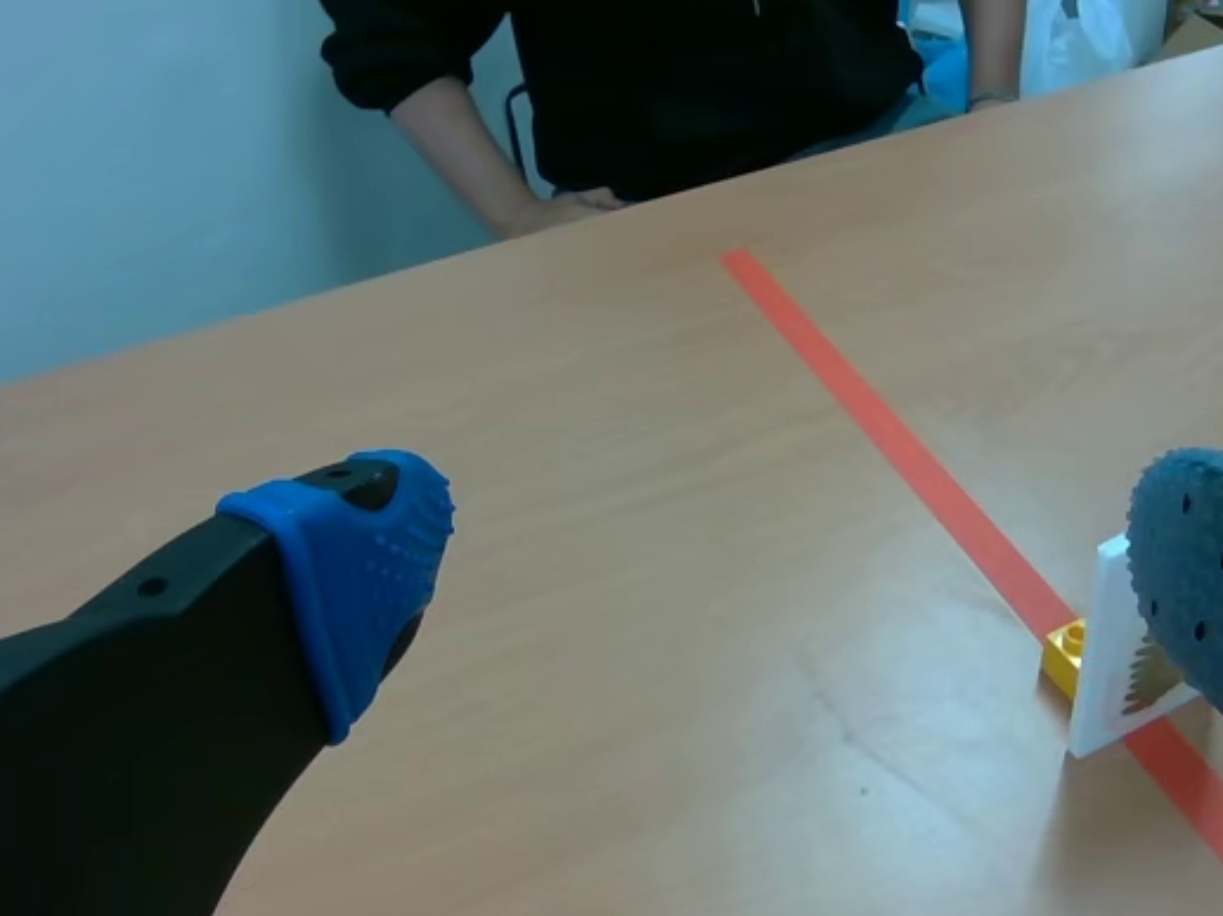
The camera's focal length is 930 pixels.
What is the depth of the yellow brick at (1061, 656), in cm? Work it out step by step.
Actual size ≈ 2.4 cm
Endpoints: (1057, 688), (1067, 622)
Size in the image = √((1067 − 1057)² + (688 − 622)²) = 67 px
Distance from the camera = focal length × actual size / size in the image = 930 × 2.4 / 67 = 33.3 cm
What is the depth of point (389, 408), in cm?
49.6
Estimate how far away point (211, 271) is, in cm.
89.4
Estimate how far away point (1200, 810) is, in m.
0.301
